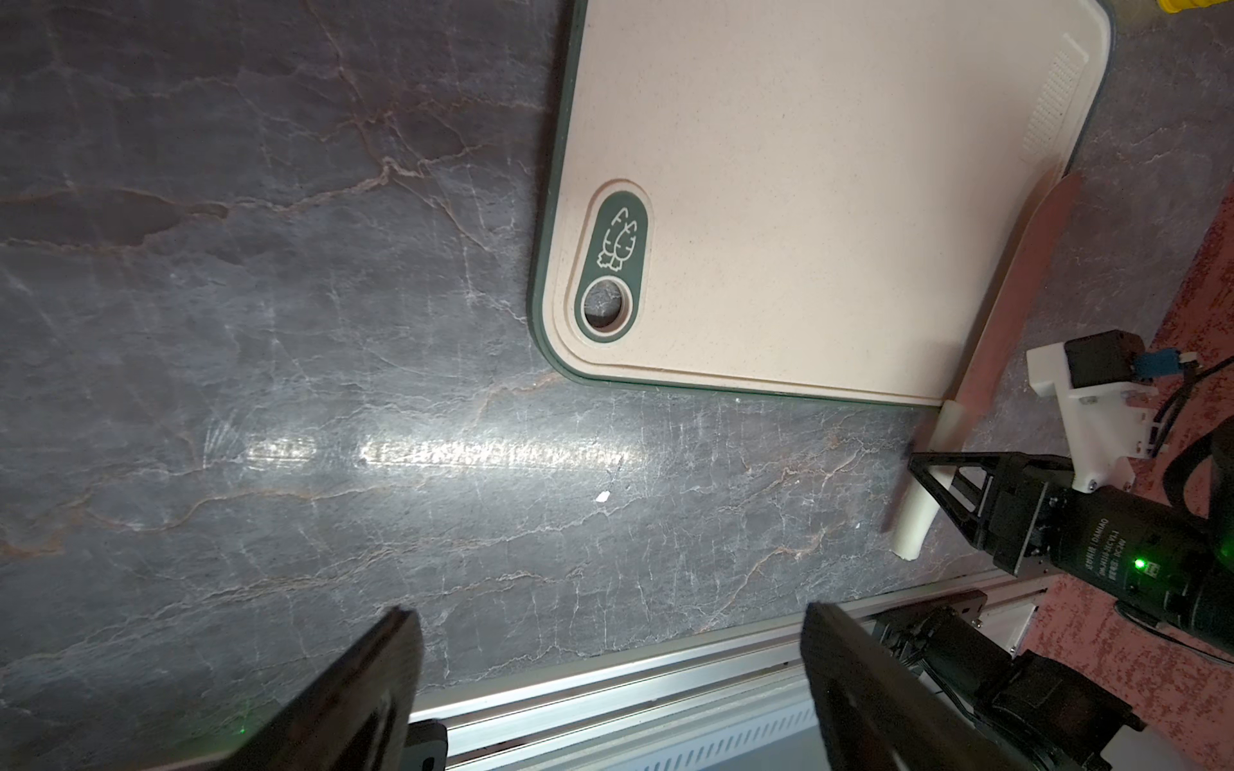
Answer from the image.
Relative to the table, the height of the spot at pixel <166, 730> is 0 millimetres.
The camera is 199 millimetres above the table.
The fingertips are 132 millimetres off the table.
